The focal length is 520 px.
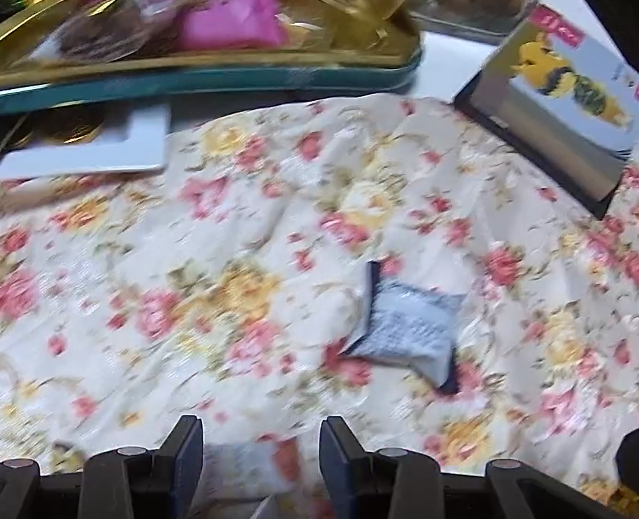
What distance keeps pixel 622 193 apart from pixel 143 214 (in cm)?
31.7

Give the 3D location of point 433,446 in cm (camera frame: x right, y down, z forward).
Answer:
(5.5, 8.7, 23.1)

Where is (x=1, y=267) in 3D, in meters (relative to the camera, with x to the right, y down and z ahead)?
(-0.163, 0.001, 0.232)

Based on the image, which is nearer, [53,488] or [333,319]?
[53,488]

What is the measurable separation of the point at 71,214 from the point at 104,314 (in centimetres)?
6.1

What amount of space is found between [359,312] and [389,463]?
0.496 ft

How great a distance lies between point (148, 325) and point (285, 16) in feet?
0.64

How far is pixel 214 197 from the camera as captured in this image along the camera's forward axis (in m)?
0.26

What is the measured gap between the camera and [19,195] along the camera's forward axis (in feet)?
0.79

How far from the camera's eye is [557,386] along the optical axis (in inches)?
9.96

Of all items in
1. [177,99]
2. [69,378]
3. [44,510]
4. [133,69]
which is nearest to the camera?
[44,510]

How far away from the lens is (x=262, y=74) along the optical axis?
10.68 inches

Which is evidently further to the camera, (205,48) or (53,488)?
(205,48)

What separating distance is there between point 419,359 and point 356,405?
36mm

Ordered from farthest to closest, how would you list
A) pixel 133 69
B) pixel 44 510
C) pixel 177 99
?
pixel 177 99 → pixel 133 69 → pixel 44 510

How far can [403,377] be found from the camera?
24.3cm

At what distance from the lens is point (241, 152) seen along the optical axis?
268 mm

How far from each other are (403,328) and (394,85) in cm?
15.8

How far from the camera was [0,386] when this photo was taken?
0.685ft

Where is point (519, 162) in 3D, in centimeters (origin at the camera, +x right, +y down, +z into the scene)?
(13.0, -6.4, 31.7)

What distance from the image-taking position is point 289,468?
206 millimetres

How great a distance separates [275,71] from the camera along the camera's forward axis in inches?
10.62

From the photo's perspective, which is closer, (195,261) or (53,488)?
(53,488)
